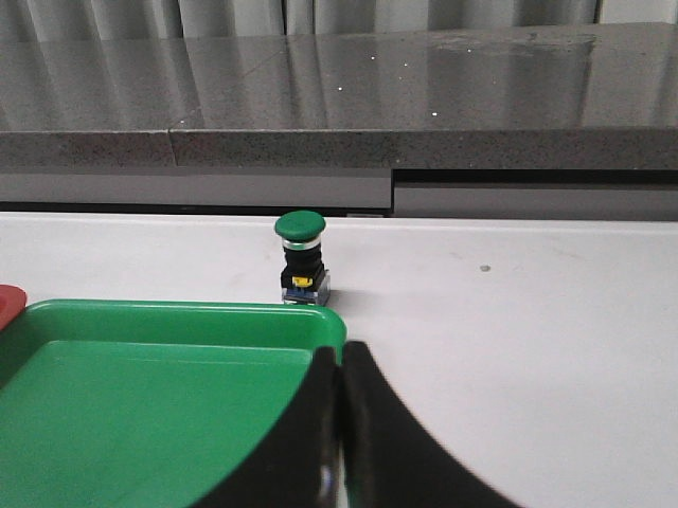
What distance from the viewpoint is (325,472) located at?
0.222 ft

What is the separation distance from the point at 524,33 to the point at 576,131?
510 millimetres

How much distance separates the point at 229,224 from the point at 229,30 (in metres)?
0.600

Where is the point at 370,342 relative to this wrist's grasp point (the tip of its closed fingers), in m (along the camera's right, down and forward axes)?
(0.022, 0.042, 0.265)

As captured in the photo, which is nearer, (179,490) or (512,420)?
(179,490)

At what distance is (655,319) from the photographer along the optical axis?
0.388 meters

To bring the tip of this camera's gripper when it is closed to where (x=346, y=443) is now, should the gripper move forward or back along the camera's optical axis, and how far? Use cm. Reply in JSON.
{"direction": "back", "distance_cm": 2.8}

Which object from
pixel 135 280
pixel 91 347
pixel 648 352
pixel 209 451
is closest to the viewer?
pixel 209 451

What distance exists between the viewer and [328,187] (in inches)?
21.89

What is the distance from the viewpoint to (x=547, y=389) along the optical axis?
33.4 cm

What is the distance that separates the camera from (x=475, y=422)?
315 mm

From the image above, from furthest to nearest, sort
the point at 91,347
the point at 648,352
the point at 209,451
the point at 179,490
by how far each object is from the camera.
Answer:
the point at 91,347, the point at 648,352, the point at 209,451, the point at 179,490

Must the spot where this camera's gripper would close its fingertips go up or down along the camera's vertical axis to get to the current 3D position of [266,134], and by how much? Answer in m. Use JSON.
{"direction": "up", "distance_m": 0.137}

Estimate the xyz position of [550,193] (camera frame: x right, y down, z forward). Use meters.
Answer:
(0.213, -0.048, 0.519)

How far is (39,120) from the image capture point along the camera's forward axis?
0.583 meters

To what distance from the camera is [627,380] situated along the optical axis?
338 millimetres

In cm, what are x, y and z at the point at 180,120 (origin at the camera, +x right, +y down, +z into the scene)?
(-16.6, -13.0, 56.0)

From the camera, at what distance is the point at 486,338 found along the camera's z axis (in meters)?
0.379

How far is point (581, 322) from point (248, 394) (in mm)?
246

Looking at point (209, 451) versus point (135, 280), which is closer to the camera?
point (209, 451)

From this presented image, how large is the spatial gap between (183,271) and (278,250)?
89mm

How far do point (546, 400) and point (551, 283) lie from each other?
0.135 m

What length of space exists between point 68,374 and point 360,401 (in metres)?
0.347

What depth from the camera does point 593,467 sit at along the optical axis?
285 mm

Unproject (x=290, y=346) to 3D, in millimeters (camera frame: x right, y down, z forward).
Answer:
(-32, 76, 378)

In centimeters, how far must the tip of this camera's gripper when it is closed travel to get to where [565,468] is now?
22.7

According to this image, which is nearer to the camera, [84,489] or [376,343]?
[84,489]
